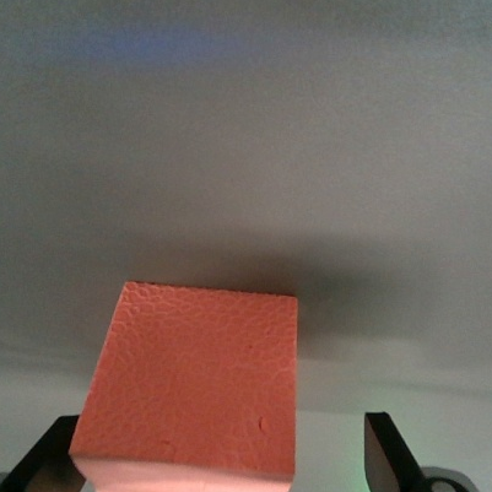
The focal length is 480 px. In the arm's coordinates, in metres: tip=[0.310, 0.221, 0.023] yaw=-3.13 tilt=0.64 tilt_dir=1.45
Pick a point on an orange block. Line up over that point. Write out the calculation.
Orange block: pixel (193, 406)
Going straight down, the gripper lands at: (225, 422)
Offset right in the image ≈ -0.006 m
Offset up in the image ≈ 0.034 m
Image right, in the arm's axes = (cos(yaw), sin(yaw)) = (cos(-3.13), sin(-3.13)) = (-1.000, -0.012)
Image up, in the arm's axes = (-sin(yaw), cos(yaw)) = (0.012, -1.000)
Move = offset right · image right + offset up · image up = -0.006 · (-1.000, -0.012) + 0.034 · (0.012, -1.000) = (0.006, -0.034) m
Target = tip + move = (0.310, 0.221) + (0.006, -0.034) = (0.316, 0.187) m
Length of the move = √(0.006² + (-0.034)²) = 0.035 m
Lined up before moving (within 0.02 m)? 0.035 ≥ 0.02, so no
